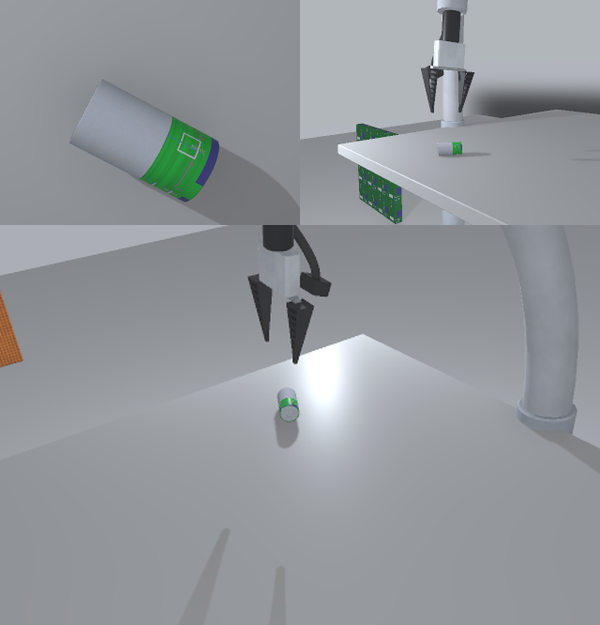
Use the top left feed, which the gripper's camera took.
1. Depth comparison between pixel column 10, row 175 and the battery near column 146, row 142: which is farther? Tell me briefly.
Pixel column 10, row 175 is further.
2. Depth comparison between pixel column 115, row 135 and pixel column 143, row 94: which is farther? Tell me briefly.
Pixel column 143, row 94 is further.
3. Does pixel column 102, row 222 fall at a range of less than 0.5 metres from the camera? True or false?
true
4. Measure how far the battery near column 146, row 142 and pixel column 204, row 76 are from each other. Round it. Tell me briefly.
I'd say 0.05 metres.
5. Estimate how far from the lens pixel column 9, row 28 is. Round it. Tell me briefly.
Approximately 0.19 metres.
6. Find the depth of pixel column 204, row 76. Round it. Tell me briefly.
Maybe 0.20 metres.
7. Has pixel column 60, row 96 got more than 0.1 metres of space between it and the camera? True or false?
true
